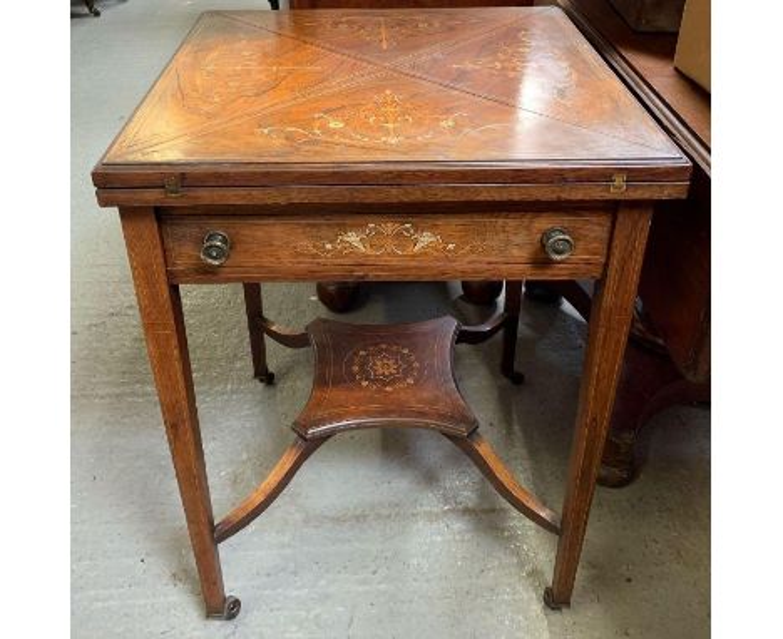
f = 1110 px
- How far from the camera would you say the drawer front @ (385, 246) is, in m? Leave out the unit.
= 1.080
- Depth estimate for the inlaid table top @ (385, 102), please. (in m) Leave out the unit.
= 1.147
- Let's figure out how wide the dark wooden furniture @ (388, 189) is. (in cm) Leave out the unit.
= 57.7
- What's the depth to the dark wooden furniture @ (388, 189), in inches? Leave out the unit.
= 40.5
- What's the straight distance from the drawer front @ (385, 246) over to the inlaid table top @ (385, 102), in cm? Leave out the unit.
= 16.8
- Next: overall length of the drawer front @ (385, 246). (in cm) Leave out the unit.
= 42.7
